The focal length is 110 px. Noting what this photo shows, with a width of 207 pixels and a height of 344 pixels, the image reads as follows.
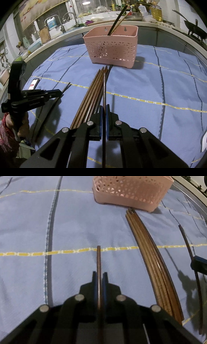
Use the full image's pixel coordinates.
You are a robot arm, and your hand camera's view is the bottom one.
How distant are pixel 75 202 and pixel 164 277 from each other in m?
0.205

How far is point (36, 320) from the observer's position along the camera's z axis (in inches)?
2.15

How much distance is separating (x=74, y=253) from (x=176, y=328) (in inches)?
5.28

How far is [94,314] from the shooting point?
0.071m

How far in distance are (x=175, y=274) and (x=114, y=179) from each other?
20.3cm

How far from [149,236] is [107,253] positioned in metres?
0.092

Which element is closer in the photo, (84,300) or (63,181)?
(84,300)

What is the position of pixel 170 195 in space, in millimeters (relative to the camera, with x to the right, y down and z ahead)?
(311, -286, 389)

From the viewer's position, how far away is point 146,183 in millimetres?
171

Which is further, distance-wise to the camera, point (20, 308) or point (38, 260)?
point (38, 260)

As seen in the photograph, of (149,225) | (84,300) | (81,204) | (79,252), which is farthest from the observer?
(149,225)

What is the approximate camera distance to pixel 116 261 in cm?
15.4

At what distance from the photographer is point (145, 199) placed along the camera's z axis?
207 millimetres

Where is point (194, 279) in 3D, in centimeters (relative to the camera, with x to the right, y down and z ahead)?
(20.0, 4.9, 18.8)

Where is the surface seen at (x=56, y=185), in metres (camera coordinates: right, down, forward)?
(-0.107, -0.170, 0.203)

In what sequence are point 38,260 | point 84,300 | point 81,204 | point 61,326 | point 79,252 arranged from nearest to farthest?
point 61,326 → point 84,300 → point 38,260 → point 79,252 → point 81,204

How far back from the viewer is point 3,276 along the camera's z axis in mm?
97

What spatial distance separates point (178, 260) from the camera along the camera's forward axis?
198 millimetres

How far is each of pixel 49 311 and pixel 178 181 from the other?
835mm

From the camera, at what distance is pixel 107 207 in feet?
0.670

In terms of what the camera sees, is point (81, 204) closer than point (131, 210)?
Yes

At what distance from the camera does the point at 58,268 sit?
0.415 feet

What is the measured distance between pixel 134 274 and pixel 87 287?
8.2cm
